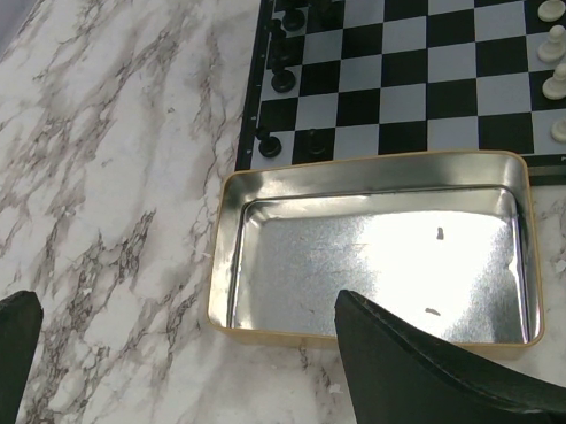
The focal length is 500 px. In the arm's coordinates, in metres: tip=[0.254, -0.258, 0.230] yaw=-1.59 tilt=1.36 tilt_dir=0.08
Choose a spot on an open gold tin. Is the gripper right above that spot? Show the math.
Open gold tin: pixel (379, 182)
Spot straight below the gripper: (324, 402)
Gap right in the picture ≈ 0.057 m
Gap up in the picture ≈ 0.139 m
Picture right, in the arm's axes = (cos(yaw), sin(yaw)) = (cos(-1.59), sin(-1.59)) = (-0.019, -1.000)
Picture up, in the arm's axes = (-sin(yaw), cos(yaw)) = (1.000, -0.019)
Move = gap right × picture right + gap up × picture up = 0.057 × (-0.019, -1.000) + 0.139 × (1.000, -0.019) = (0.138, -0.060) m
Target = tip + move = (0.254, -0.258) + (0.138, -0.060) = (0.392, -0.318) m
Distance to move = √(0.138² + (-0.060)²) = 0.150 m
Lined up (within 0.02 m)? 0.150 ≥ 0.02, so no
